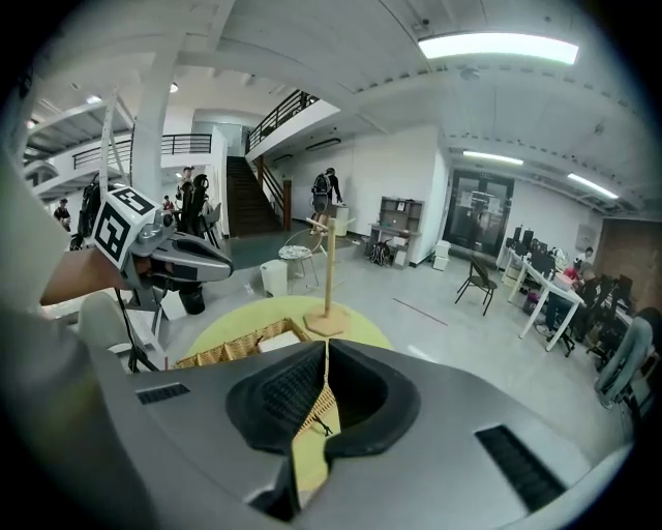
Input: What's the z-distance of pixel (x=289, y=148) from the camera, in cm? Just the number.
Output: 434.9
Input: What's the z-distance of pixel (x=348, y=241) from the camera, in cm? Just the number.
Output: 336.6
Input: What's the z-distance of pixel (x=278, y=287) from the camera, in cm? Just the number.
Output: 179.2
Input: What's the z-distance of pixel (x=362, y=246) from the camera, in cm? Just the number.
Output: 331.4
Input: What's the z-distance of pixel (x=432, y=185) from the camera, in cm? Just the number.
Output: 242.4
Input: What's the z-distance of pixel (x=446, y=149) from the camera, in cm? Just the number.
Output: 258.9
